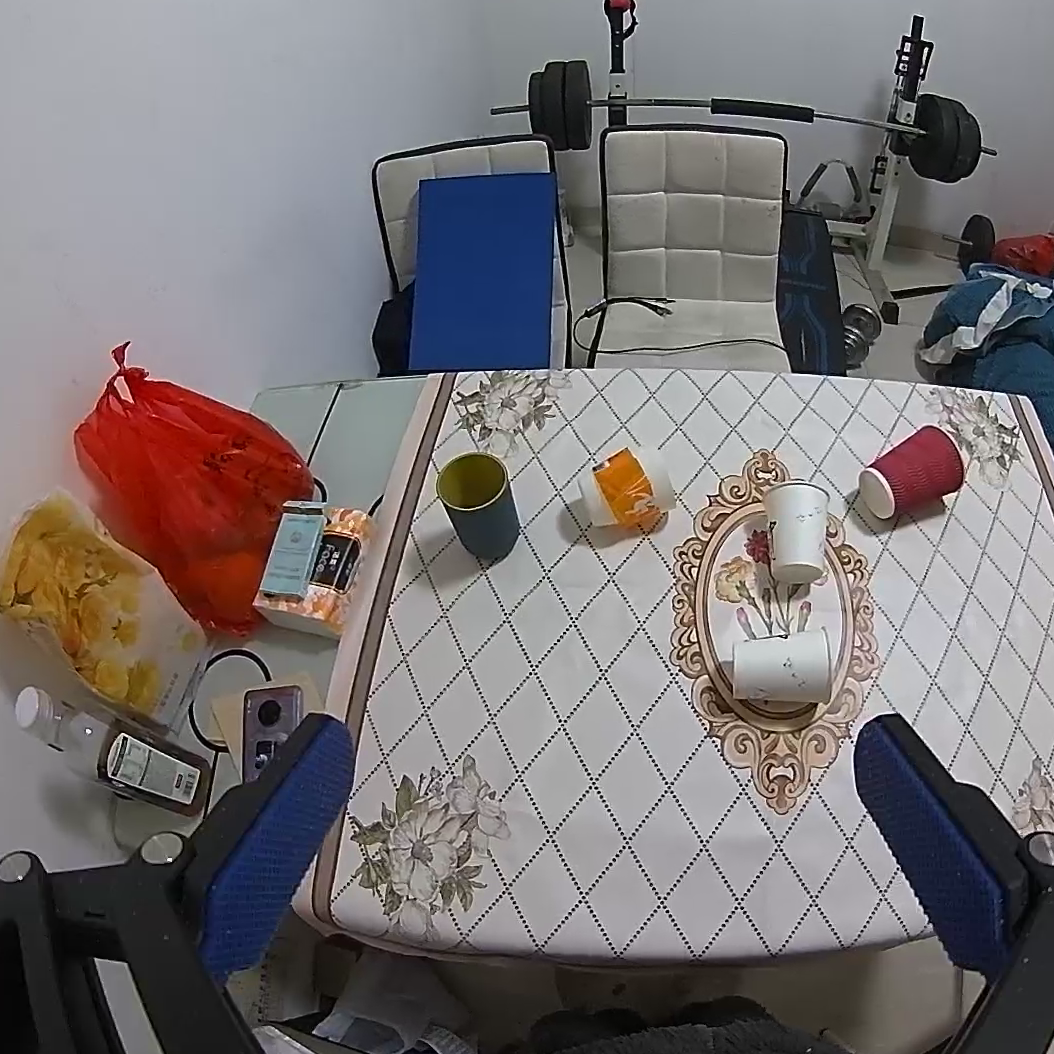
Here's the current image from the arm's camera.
Question: If the white paper cup @ column 798, row 506 were moved to the other side of the dark teal cup @ column 476, row 493, which way would it travel in the picture, left or right?
Answer: left

Question: When swapping the dark teal cup @ column 476, row 493 and the white paper cup @ column 798, row 506, which object travels toward the right of the frame: the white paper cup @ column 798, row 506 or the dark teal cup @ column 476, row 493?
Answer: the dark teal cup

Question: Which side edge of the image, right or left, would the red plastic bag @ column 193, row 479 reach first if pushed sideways along the shortest route out?
Answer: left

